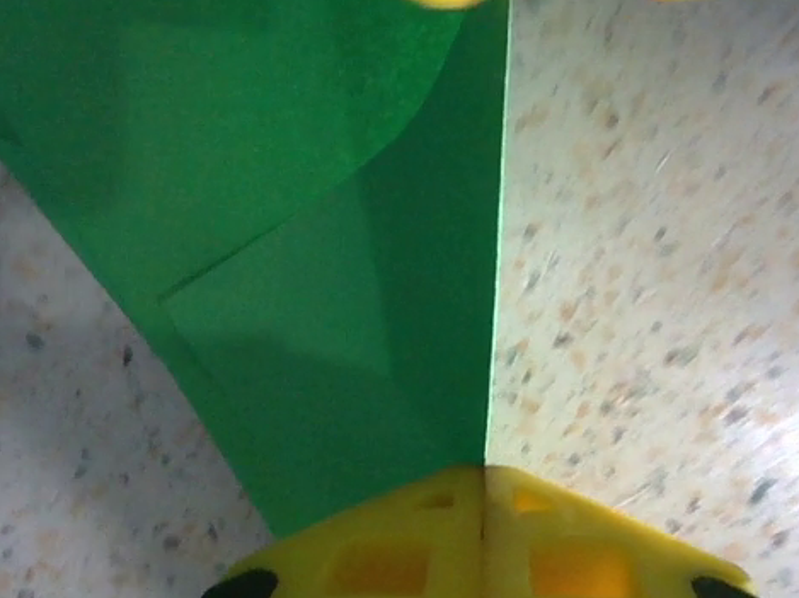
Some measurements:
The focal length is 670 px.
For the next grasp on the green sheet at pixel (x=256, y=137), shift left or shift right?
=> left
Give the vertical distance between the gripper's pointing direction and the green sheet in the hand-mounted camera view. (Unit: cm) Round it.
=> up 4 centimeters
